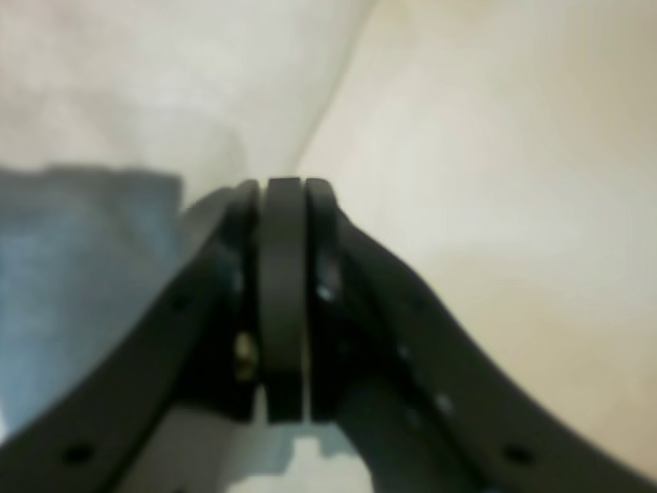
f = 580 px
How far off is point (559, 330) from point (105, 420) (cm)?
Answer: 17.0 cm
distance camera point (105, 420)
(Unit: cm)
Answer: 6.3 cm
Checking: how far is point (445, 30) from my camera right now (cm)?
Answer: 18.1 cm
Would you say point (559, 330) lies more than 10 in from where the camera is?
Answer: no
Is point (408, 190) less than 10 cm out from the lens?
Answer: no
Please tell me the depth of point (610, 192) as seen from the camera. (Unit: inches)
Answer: 7.6 in
